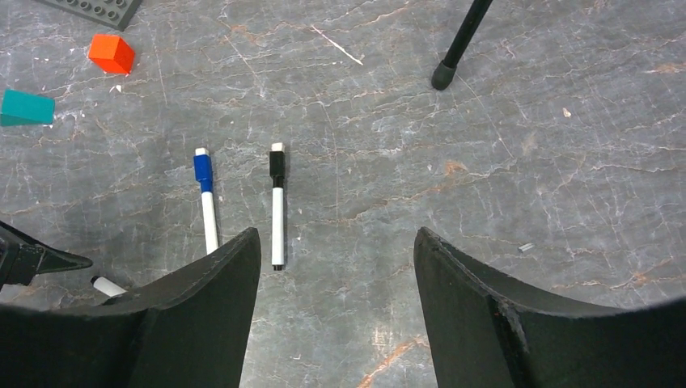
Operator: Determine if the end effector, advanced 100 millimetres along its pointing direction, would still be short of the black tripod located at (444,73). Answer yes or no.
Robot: Yes
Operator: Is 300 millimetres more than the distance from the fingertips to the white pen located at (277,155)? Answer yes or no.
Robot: Yes
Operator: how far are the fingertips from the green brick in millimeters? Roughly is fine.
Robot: 354
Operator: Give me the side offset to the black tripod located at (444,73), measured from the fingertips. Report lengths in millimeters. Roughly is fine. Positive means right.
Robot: +95
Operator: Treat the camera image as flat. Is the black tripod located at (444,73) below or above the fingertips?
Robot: Above
